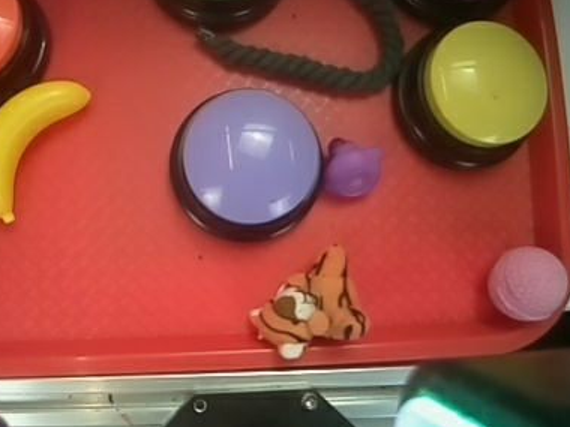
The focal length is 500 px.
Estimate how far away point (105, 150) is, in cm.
28.5
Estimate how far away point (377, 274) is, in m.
0.285
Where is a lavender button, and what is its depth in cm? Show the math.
Pixel: (249, 162)
Edge pixels: (170, 165), (323, 165)
Apparent size = 323 - 170 = 153 px
Real size ~ 8.0 cm
Distance from the camera = focal length * real size / apparent size = 500 * 8.0 / 153 = 26.1 cm
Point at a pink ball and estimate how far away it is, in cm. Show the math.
Pixel: (528, 285)
Edge pixels: (488, 283), (567, 283)
Apparent size = 567 - 488 = 79 px
Real size ~ 4.1 cm
Distance from the camera = focal length * real size / apparent size = 500 * 4.1 / 79 = 25.9 cm
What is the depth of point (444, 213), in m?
0.289
